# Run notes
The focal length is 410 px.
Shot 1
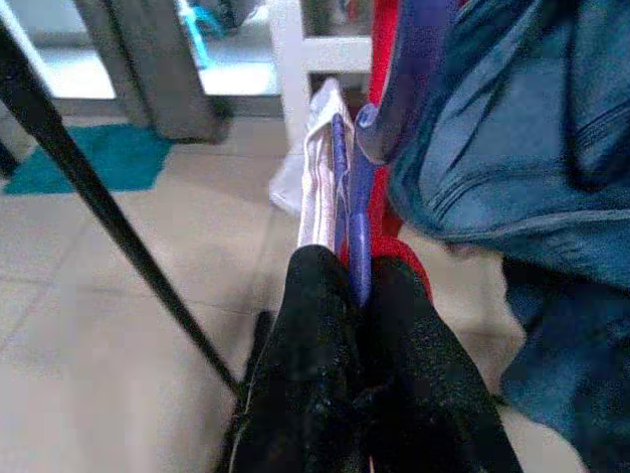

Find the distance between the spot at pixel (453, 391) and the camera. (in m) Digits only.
0.056
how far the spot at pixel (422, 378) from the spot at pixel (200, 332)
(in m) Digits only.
0.514
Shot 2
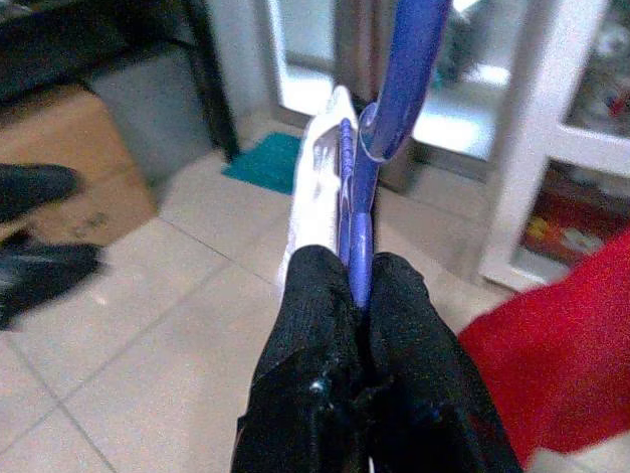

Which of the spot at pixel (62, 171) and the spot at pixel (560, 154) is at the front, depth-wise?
spot at pixel (62, 171)
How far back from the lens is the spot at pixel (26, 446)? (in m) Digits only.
0.855
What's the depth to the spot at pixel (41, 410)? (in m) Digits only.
0.905
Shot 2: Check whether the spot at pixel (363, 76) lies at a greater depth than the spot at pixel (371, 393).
yes
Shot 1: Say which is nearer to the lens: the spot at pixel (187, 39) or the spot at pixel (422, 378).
spot at pixel (422, 378)
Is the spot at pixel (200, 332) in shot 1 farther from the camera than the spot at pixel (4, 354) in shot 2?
no
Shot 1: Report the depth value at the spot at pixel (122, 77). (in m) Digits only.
1.077
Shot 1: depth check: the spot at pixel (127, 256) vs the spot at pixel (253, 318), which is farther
spot at pixel (253, 318)
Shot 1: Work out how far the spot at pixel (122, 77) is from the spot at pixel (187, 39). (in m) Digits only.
0.228
